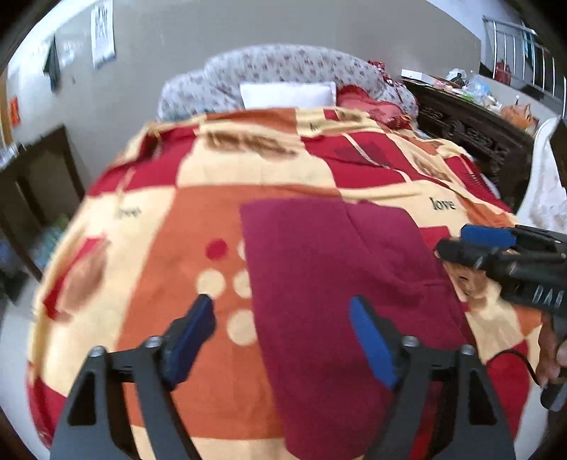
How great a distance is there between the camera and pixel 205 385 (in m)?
0.148

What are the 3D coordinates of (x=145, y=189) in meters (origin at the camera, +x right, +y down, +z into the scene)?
(-0.236, -0.085, 0.318)

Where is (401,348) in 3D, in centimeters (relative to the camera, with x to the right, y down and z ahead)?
(4.5, 4.2, 6.6)

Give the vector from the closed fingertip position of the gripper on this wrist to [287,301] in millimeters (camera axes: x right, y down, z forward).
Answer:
(4, 13, 32)

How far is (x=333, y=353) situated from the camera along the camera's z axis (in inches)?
5.19

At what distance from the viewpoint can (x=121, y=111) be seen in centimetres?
89.5

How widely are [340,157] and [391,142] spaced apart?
19.4 centimetres

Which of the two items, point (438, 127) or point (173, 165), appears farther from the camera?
point (438, 127)

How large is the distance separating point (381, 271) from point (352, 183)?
0.206 m

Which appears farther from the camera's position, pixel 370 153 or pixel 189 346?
pixel 370 153

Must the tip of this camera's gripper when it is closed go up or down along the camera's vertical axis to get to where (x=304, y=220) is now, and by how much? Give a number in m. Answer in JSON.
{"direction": "up", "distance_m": 0.052}

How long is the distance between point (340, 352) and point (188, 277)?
17.6cm

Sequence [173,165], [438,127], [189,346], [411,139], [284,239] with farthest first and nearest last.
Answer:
[438,127] → [411,139] → [173,165] → [284,239] → [189,346]

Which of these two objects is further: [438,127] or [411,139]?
[438,127]

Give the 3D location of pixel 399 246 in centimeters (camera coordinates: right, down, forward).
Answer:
(10.6, 0.7, 17.8)

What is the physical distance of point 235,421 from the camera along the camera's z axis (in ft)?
0.420

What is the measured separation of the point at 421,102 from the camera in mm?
991

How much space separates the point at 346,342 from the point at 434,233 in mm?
241

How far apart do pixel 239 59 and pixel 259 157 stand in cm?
76.4

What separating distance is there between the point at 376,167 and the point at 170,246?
1.171 feet

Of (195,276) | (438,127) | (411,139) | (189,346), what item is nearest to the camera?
(189,346)

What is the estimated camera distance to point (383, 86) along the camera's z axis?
854 mm

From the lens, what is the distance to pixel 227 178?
32.8 centimetres

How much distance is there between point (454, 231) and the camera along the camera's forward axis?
0.272 m

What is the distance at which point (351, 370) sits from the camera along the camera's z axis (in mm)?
122

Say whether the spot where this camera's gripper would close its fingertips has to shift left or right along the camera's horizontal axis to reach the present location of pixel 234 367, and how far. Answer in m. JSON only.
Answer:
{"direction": "left", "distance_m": 0.042}

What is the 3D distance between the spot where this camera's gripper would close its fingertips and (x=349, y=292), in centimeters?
5.9
